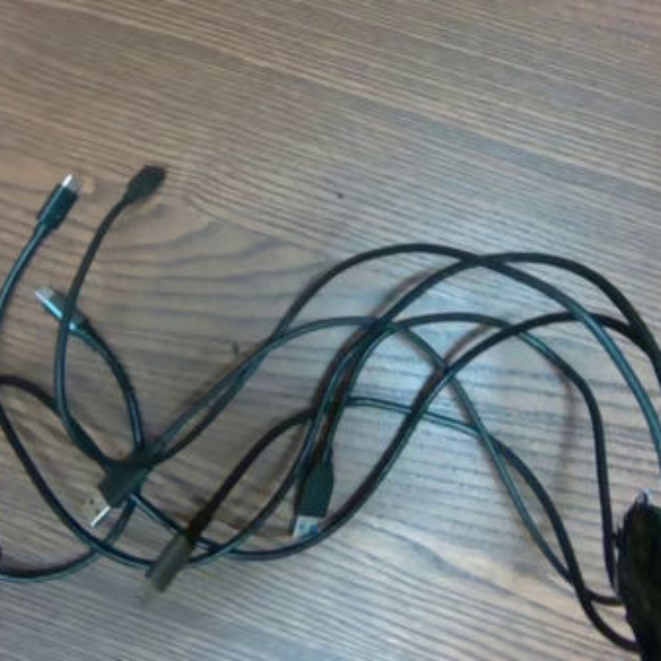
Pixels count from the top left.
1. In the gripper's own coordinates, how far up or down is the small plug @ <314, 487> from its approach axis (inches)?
down 6.0
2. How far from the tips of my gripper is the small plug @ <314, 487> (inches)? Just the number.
9.3
